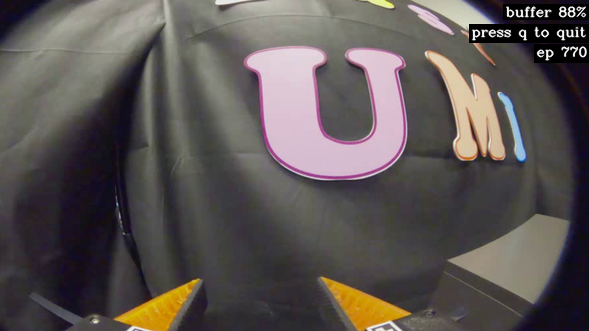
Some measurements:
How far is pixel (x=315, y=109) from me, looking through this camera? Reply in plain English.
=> Pixel (x=315, y=109) sits 30.9 centimetres from the camera.
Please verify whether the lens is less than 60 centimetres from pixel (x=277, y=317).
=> Yes.
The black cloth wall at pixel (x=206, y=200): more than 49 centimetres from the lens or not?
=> No.
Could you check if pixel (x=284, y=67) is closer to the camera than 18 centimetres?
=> No.
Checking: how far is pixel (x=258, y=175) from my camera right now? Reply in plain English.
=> The camera sees pixel (x=258, y=175) at a depth of 30.3 centimetres.
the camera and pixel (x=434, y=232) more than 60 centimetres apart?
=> No.
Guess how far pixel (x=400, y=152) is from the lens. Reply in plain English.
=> Pixel (x=400, y=152) is at a depth of 31.4 centimetres.
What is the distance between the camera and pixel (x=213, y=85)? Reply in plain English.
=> Pixel (x=213, y=85) sits 30.9 centimetres from the camera.
